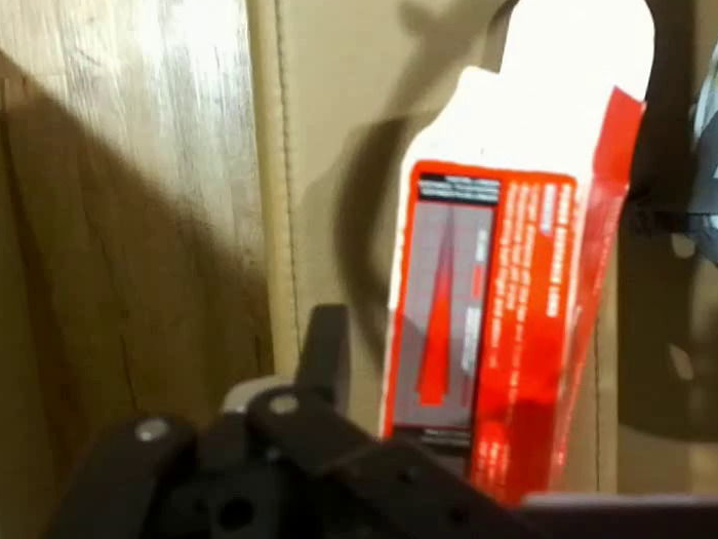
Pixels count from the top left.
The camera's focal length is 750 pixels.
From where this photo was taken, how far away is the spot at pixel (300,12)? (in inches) 8.1 inches
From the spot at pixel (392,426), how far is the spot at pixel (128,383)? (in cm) 85.1 centimetres
